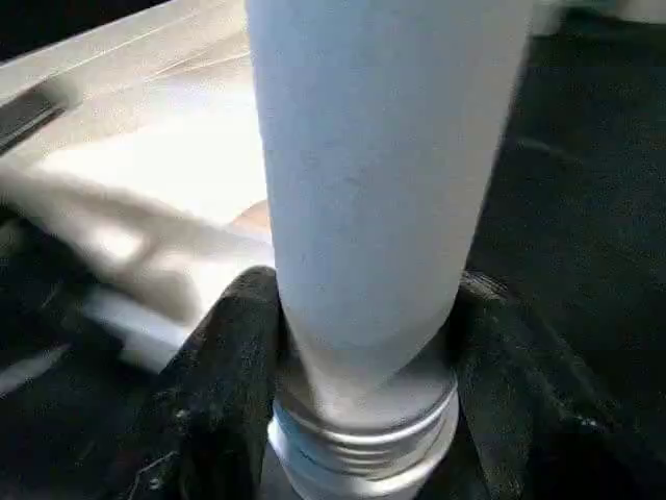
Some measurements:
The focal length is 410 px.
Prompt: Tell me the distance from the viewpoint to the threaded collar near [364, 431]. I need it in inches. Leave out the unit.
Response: 3.3

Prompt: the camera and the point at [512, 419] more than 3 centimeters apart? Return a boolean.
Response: True

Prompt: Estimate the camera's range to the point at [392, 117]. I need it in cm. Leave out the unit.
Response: 4.9

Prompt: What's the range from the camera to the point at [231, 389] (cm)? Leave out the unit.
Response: 5.7

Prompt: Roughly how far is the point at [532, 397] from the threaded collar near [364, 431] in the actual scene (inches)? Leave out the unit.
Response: 1.4

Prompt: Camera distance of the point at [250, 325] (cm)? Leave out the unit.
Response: 6.9

